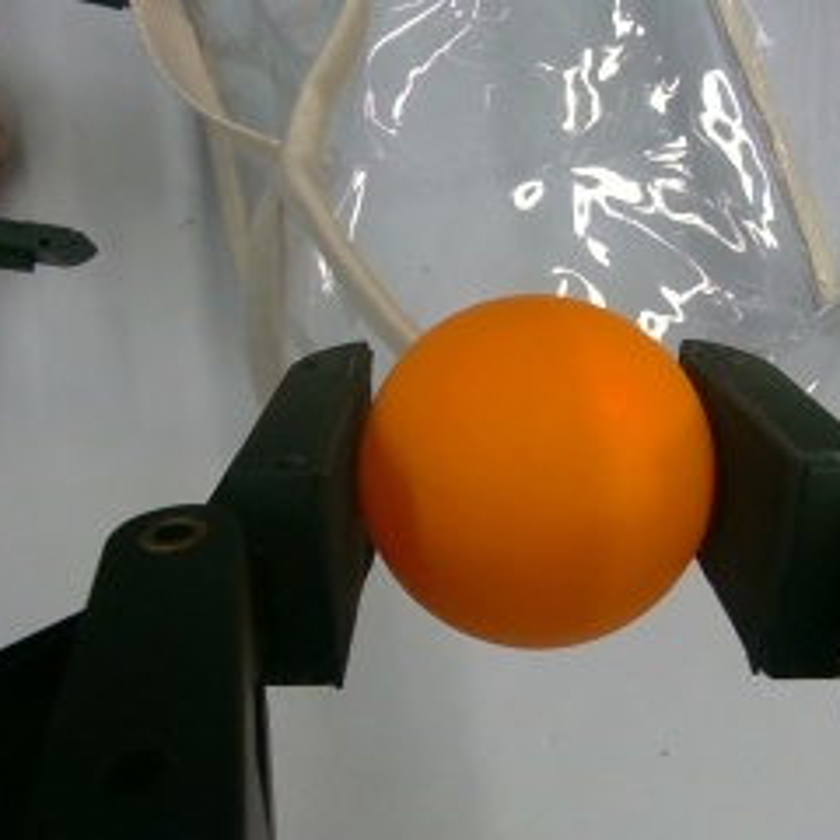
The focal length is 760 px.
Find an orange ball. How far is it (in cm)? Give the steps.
Position in the image: (537, 453)
Opposite edges: (362, 470), (712, 470)
Span in the image = 712 - 362 = 350 px
Physical span ≈ 4.2 cm
Distance = focal length × physical span / span in the image = 760 × 4.2 / 350 = 9.1 cm
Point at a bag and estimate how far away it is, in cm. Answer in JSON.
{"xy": [810, 180], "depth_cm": 33.5}
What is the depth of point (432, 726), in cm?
31.5
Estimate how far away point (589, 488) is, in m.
0.083
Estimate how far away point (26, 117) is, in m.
0.357
